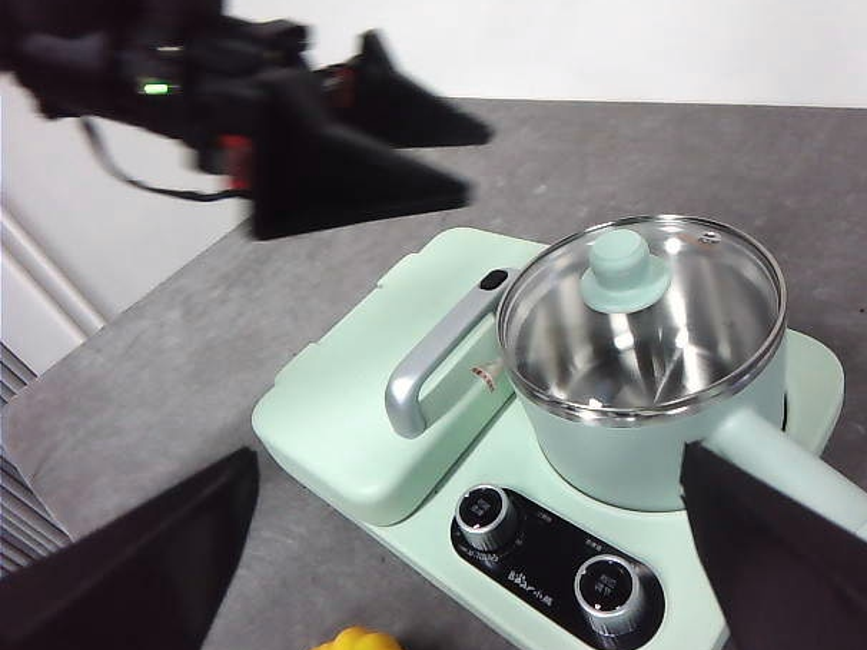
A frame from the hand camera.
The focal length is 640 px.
distance from fingertips to the lid? 24.4 cm
